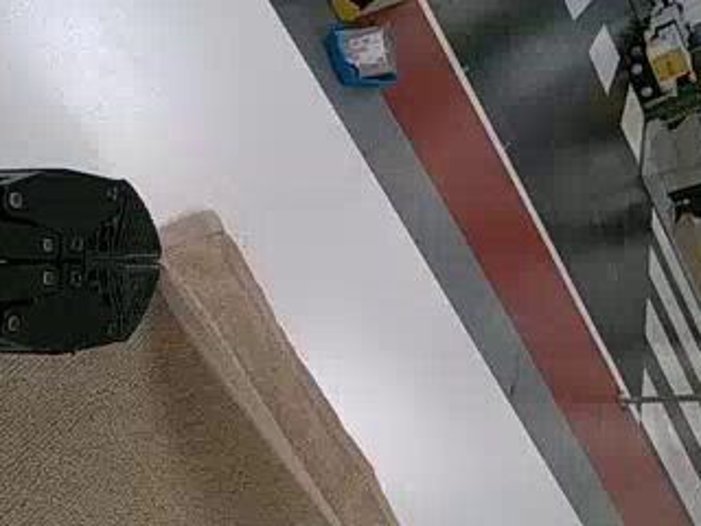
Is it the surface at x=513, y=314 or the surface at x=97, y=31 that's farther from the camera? the surface at x=513, y=314
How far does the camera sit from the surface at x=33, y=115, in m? about 0.24 meters
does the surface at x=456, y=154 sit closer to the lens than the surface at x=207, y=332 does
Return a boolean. false
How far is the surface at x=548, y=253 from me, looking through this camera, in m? about 2.96 meters
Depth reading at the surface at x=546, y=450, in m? about 2.25 meters
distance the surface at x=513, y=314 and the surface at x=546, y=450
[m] about 0.64 meters
